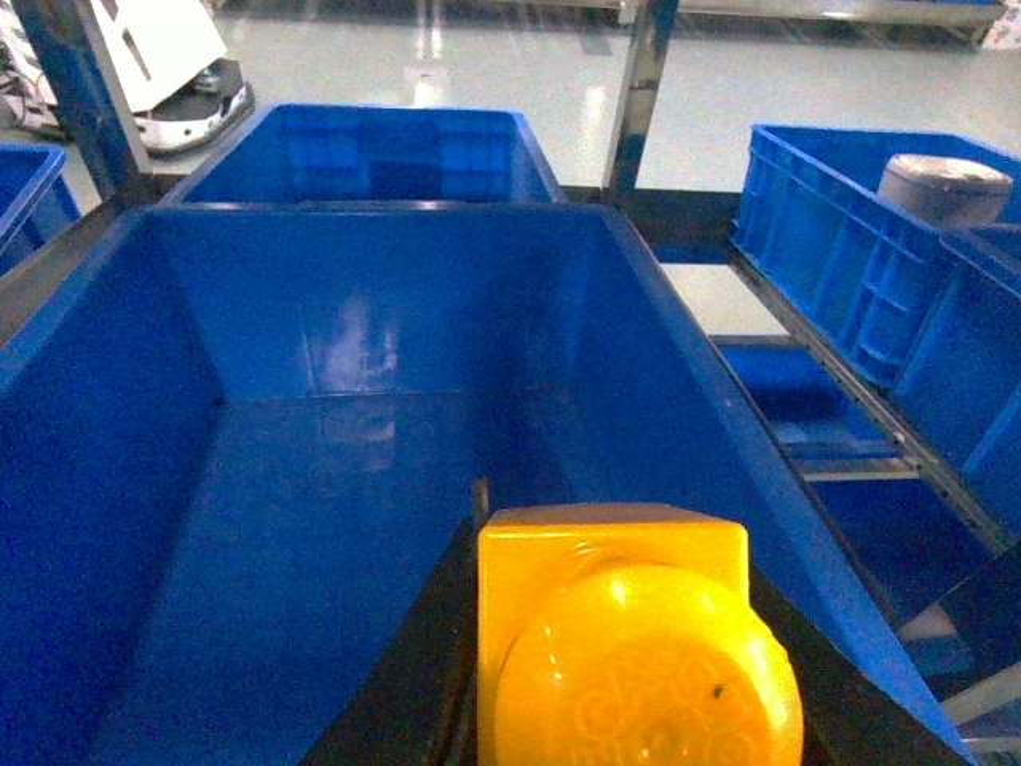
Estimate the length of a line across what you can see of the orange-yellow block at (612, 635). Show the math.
Physical span ≈ 3.0 cm
Edge pixels: (479, 635), (772, 635)
Span in the image = 772 − 479 = 293 px
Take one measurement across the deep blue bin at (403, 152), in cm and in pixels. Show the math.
Physical span ≈ 35.0 cm
Edge pixels: (212, 154), (541, 152)
Span in the image = √((541 − 212)² + (154 − 152)²) = 329 px
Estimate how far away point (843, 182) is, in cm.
68.7
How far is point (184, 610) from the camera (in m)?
0.40
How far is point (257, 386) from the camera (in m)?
0.56
